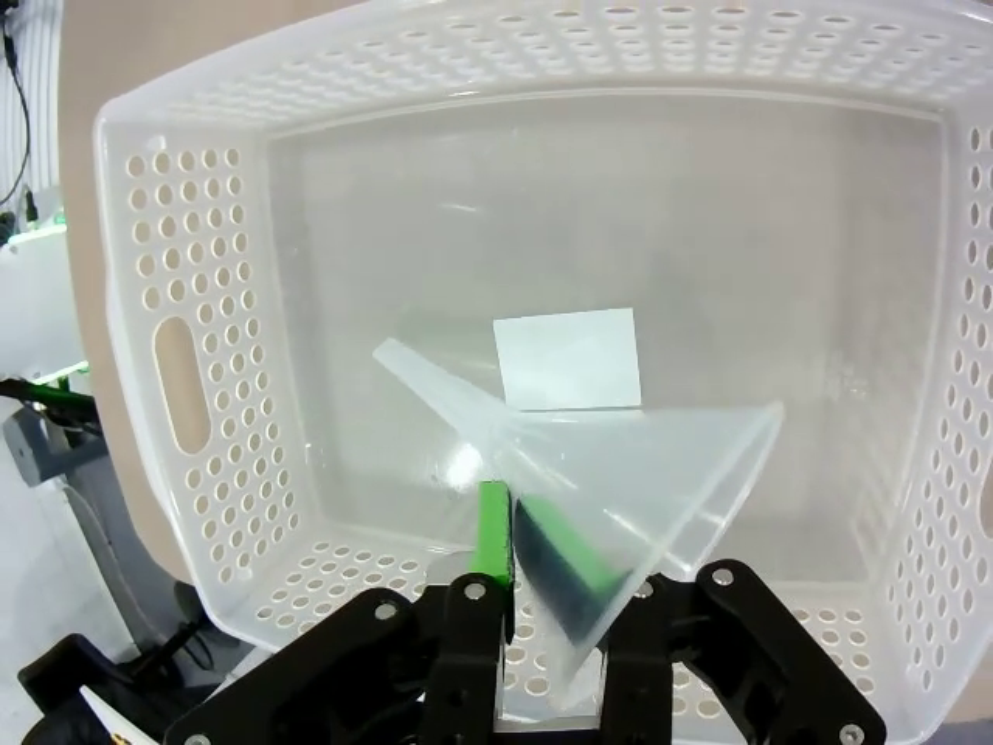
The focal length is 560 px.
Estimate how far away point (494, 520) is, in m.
0.13
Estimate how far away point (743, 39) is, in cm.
10.8
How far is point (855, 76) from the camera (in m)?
0.12
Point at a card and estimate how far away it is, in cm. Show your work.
Location: (570, 357)
Edges: (500, 369), (636, 357)
Size in pixels = sqrt((636 - 500)^2 + (369 - 357)^2) = 137 px
Actual size ≈ 4.9 cm
Depth = focal length * actual size / size in pixels = 560 * 4.9 / 137 = 20.0 cm
